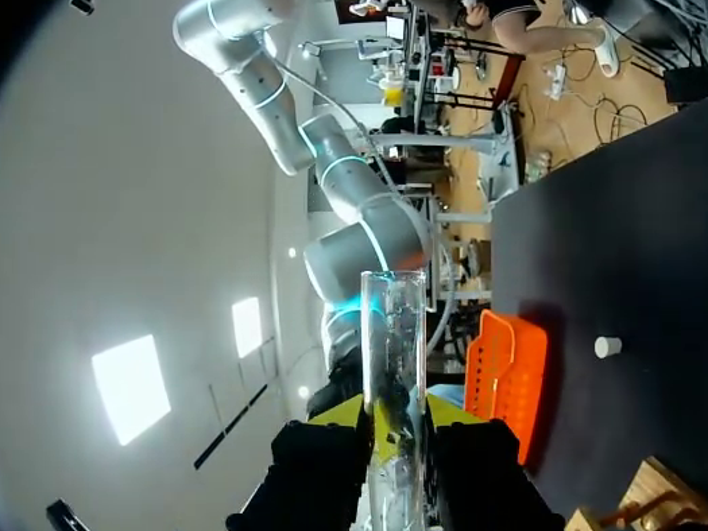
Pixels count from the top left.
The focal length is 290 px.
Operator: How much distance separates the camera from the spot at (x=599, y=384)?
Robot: Approximately 21.0 centimeters.
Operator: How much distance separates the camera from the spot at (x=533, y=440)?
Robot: Approximately 33.6 centimeters.
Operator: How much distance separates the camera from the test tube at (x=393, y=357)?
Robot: Approximately 9.9 centimeters.
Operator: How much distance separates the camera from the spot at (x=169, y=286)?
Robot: Approximately 190.1 centimeters.
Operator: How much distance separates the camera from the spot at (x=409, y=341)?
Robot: Approximately 9.9 centimeters.
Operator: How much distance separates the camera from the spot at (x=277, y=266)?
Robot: Approximately 393.4 centimeters.
